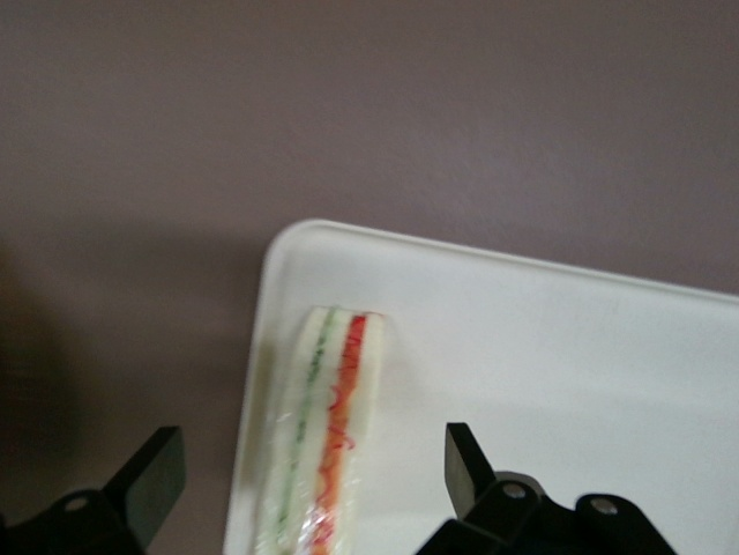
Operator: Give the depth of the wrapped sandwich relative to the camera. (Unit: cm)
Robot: 24.7 cm.
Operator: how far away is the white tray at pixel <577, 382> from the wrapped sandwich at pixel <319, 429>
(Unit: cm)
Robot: 18.1 cm.
